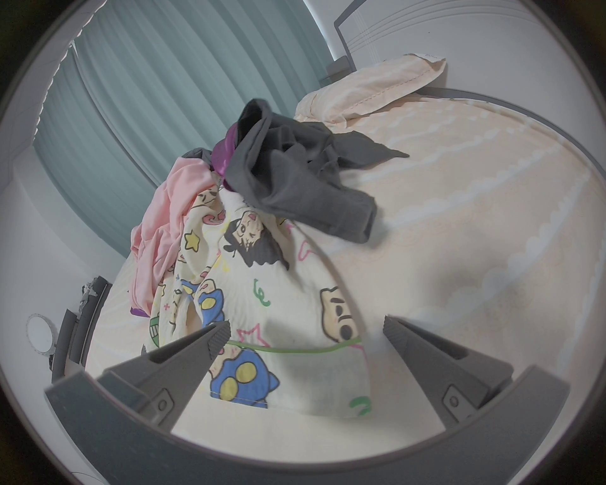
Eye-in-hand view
Input: Along the viewing direction, how far away is pixel 390,228 (cm)? Round it.
Output: 12
Input: Tell me the distance between the camera and pixel 240,295. Answer in cm. Round it.
Output: 13
Input: Check the photo: how much farther is pixel 384,178 than pixel 444,268 (cm)? Round it.
Output: 8
Input: I need the actual distance from pixel 379,383 to pixel 384,178, not the on-screen one. Answer in cm. Round it.
Output: 18
Input: Looking at this photo, would you say pixel 379,383 is nearer to the camera than pixel 204,198?
Output: yes
Input: distance from camera to pixel 179,202 (cm)? Round it.
Output: 17
Input: Give the 3D distance separating pixel 240,295 and pixel 204,198. Answer in cm. Round it.
Output: 12
Input: Pixel 390,228 from pixel 179,202, distance (cm)? Round it.
Output: 23
